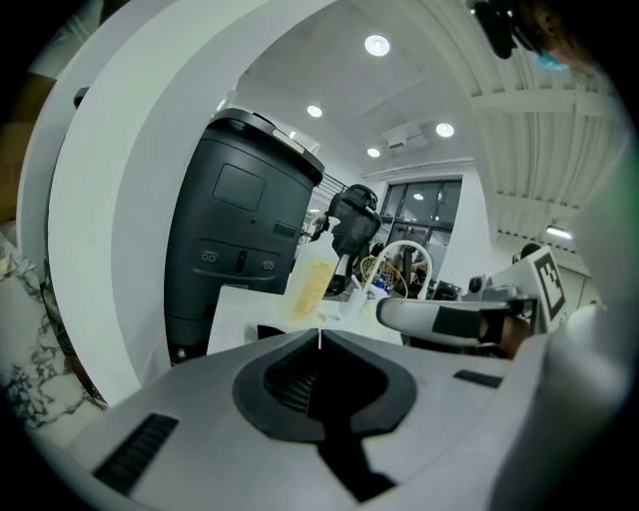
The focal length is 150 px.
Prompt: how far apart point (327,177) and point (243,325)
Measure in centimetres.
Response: They're about 694.9 centimetres apart.

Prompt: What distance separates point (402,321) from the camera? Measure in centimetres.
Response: 9.7 centimetres.

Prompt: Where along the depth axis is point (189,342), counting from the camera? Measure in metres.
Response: It's 0.439 metres away.

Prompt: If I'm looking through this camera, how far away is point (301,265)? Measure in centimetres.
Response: 38.3 centimetres, roughly.

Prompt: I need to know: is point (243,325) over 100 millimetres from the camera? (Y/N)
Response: Y.

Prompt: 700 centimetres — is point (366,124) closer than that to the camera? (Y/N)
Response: Y.

